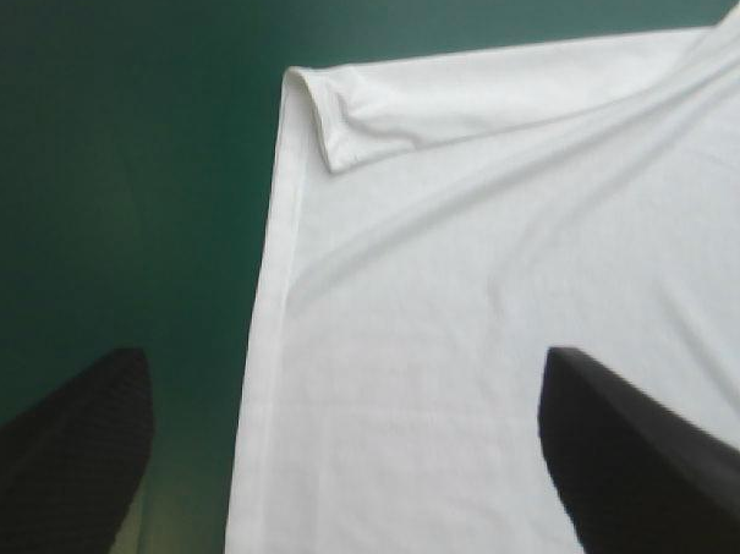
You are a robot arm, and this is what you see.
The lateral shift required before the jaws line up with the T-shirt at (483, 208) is 3.9in to the right.
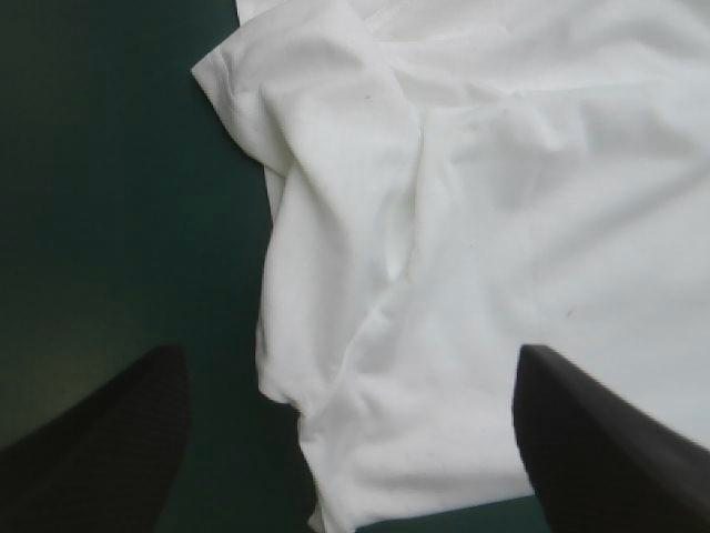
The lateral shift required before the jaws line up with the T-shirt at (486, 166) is 2.8in to the right.
